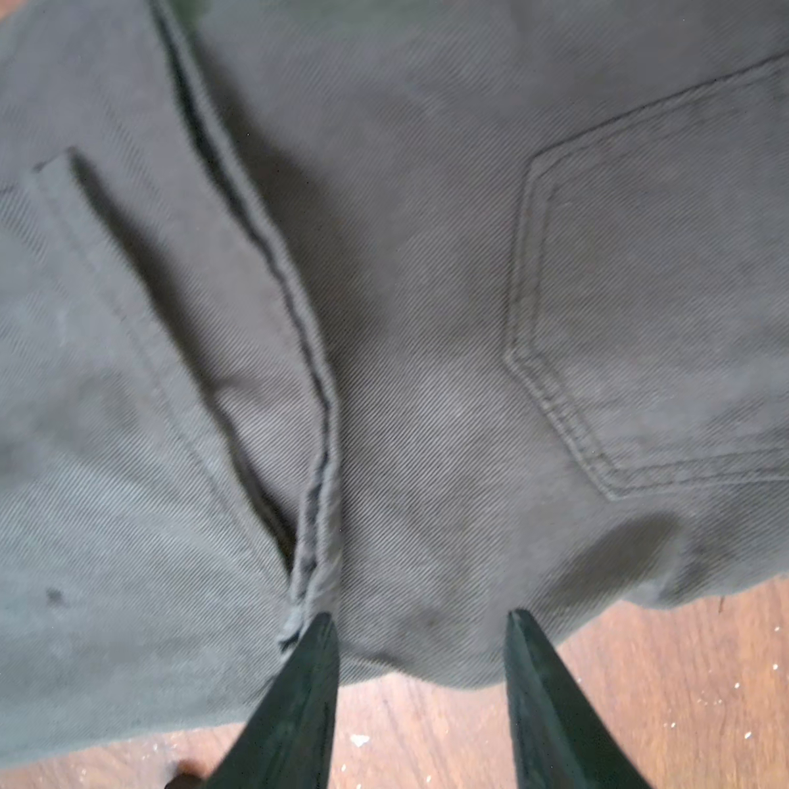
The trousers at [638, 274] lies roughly 11.9 centimetres from the fingertips.
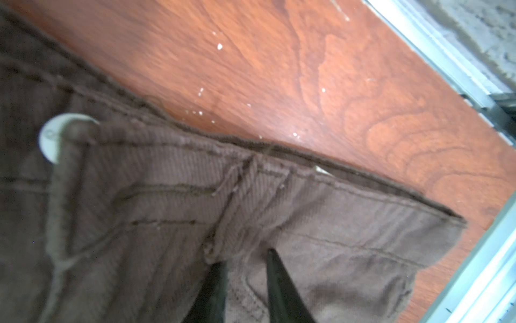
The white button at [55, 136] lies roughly 9.4 centimetres from the fingertips.
